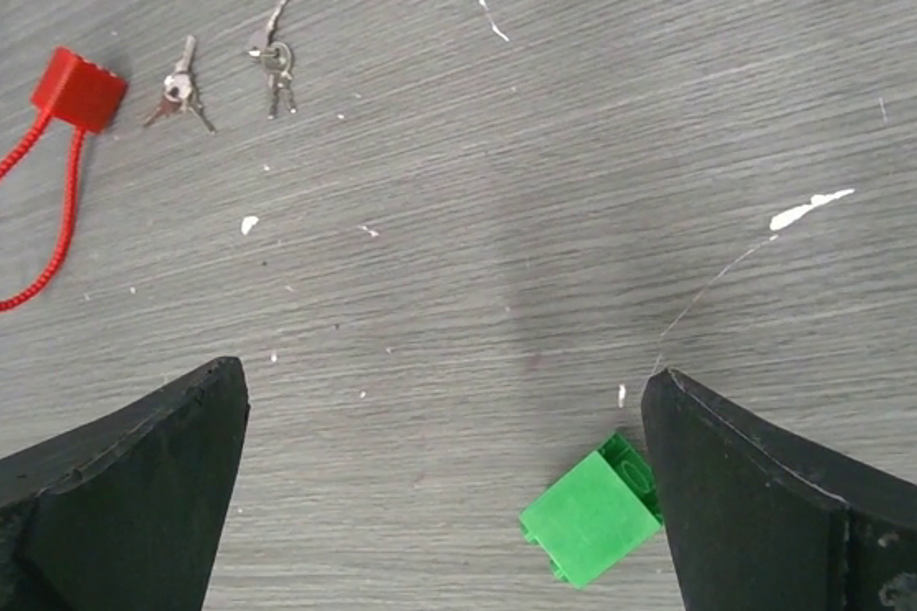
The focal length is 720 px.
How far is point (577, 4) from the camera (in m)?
0.26
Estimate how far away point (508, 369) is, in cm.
27.9
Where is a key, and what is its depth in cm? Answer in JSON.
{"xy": [261, 37], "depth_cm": 32.0}
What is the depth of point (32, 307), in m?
0.40
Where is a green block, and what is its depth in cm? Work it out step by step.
Pixel: (592, 519)
Edges: (566, 476), (628, 552)
Span in the image = sqrt((628 - 566)^2 + (552 - 476)^2) = 98 px
Actual span ≈ 3.1 cm
Distance from the camera = focal length * actual span / span in the image = 720 * 3.1 / 98 = 22.8 cm
